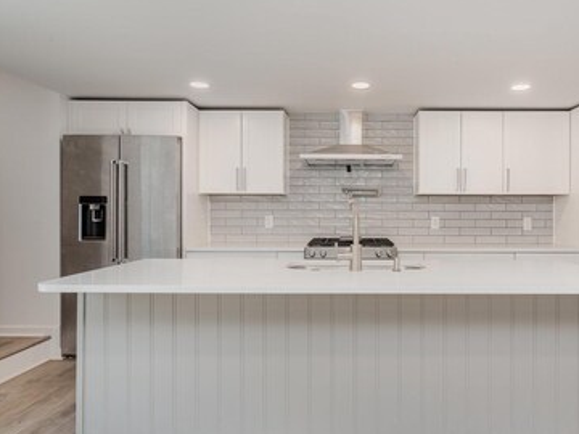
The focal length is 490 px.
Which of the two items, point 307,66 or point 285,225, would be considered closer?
point 307,66

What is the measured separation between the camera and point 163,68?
362 centimetres

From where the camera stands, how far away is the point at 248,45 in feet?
10.1

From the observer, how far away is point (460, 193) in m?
4.43

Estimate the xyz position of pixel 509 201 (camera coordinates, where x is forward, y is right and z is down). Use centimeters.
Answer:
(468, 220, -15)

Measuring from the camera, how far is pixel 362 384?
2.30m

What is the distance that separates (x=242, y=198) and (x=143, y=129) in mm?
1110

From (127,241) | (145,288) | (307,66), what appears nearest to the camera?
(145,288)

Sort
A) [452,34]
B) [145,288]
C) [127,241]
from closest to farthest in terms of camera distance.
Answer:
[145,288] < [452,34] < [127,241]

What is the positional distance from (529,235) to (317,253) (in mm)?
2197

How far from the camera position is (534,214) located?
4638 millimetres

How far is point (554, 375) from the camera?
216cm

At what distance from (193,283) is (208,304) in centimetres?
32

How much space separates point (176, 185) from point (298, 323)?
2325 mm

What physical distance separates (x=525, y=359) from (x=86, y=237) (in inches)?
140

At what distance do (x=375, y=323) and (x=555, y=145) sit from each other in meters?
3.09

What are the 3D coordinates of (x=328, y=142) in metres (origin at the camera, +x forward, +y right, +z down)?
(4.93, 0.41, -0.74)

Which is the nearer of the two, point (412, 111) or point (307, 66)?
point (307, 66)

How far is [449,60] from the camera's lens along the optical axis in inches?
123

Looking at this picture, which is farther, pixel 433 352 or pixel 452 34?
pixel 452 34

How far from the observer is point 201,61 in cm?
343

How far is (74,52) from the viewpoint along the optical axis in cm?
337

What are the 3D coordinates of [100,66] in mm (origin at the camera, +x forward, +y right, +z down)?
(3660, -1282, -1039)
